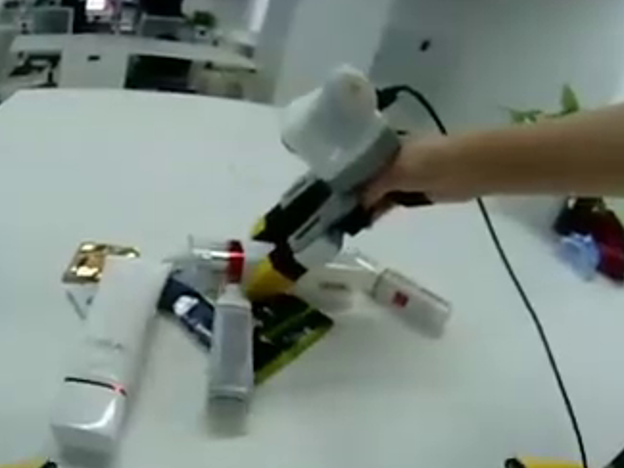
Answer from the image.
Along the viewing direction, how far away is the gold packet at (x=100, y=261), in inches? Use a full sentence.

From the look of it, the gold packet at (x=100, y=261) is 13.4 inches from the camera.

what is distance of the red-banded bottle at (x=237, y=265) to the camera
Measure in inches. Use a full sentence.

From the look of it, the red-banded bottle at (x=237, y=265) is 13.5 inches from the camera.

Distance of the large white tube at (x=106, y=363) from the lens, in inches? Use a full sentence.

Measured from the camera, the large white tube at (x=106, y=363) is 8.5 inches away.

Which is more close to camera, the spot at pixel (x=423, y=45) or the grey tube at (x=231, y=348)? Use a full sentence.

Between the spot at pixel (x=423, y=45) and the grey tube at (x=231, y=348), the lens is nearest to the grey tube at (x=231, y=348).

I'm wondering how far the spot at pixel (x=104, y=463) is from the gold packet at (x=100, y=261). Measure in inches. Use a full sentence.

The real-world distance between the gold packet at (x=100, y=261) and the spot at pixel (x=104, y=463) is approximately 8.1 inches.

